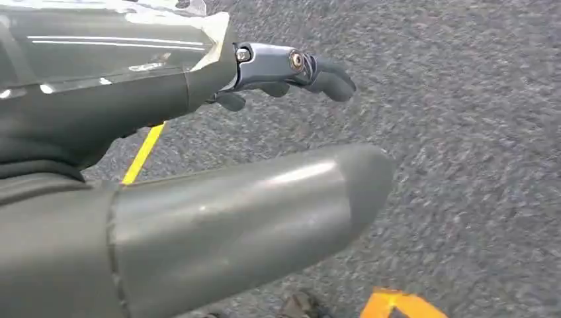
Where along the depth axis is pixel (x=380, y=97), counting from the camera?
0.481 metres
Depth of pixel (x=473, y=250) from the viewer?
0.387 metres
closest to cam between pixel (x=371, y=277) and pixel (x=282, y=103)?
pixel (x=371, y=277)
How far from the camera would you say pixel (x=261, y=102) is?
0.573 metres
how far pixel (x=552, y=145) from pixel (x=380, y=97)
0.235 metres
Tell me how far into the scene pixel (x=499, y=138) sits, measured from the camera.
0.403 metres
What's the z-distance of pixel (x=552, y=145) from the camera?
0.377 metres
